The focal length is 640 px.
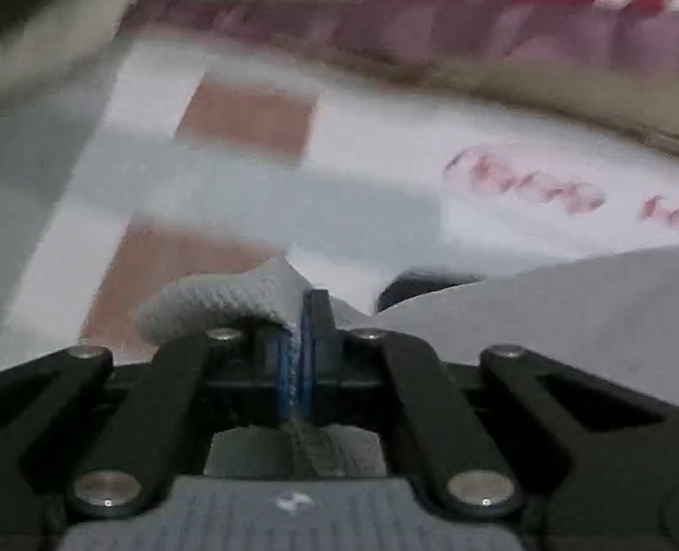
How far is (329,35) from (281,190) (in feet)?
0.496

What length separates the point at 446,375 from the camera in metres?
0.092

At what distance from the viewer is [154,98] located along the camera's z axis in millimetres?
333

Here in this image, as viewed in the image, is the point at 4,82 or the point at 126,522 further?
the point at 4,82

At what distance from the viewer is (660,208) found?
0.372 m

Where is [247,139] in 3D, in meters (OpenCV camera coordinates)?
(-0.048, -0.071, 0.328)

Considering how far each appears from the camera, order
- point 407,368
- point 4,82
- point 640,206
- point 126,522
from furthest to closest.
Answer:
1. point 640,206
2. point 4,82
3. point 407,368
4. point 126,522

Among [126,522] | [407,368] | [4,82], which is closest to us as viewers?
[126,522]

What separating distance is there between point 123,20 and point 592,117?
33.5 cm

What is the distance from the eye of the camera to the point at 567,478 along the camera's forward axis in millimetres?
67

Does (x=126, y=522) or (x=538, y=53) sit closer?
(x=126, y=522)

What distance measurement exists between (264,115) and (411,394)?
0.935ft

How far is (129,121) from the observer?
0.316 m

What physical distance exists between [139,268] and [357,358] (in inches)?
6.69

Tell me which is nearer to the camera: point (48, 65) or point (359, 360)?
point (359, 360)

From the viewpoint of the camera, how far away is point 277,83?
0.369 m

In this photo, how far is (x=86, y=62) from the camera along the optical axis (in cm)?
34.1

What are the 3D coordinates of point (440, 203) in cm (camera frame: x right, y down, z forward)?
(5.2, -3.6, 32.6)

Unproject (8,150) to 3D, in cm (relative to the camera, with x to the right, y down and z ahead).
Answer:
(-16.1, -5.7, 27.9)

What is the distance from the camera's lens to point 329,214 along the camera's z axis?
0.304 meters

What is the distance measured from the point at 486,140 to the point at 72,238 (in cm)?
24.7

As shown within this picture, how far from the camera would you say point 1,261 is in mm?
237

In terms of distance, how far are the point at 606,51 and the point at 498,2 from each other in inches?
3.28
